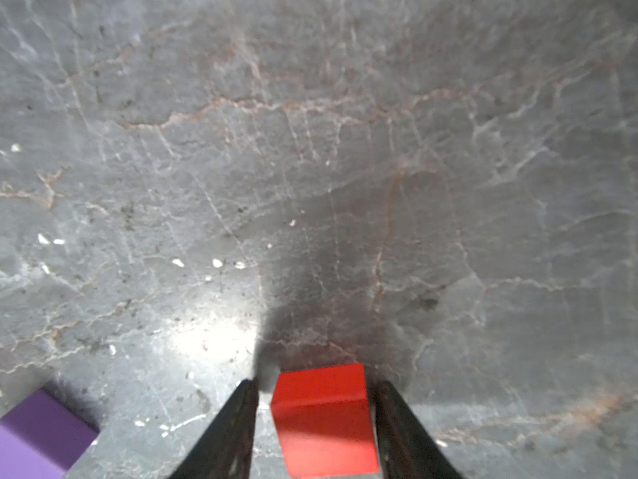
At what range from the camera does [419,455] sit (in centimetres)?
6.1

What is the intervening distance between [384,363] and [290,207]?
0.060 m

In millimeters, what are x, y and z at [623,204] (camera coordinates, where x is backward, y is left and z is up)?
(-74, -84, 9)

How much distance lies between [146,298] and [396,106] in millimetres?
99

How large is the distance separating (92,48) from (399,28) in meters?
0.083

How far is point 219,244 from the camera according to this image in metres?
0.086

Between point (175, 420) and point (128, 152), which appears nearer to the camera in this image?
point (128, 152)

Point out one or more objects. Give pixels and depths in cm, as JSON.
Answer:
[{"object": "red block", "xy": [323, 418], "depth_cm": 8.3}]

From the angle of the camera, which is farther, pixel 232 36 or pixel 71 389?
pixel 71 389

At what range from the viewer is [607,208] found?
0.246 feet

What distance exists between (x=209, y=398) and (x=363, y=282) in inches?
2.90

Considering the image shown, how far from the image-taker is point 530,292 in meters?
0.083

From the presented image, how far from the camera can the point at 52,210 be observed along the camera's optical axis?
8.7 cm

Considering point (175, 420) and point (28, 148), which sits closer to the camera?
point (28, 148)

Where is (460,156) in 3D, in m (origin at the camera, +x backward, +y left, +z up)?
(-0.074, -0.039, 0.021)

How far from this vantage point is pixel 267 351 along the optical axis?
0.312ft

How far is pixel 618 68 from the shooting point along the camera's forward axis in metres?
0.067

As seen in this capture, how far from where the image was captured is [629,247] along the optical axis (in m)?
0.077
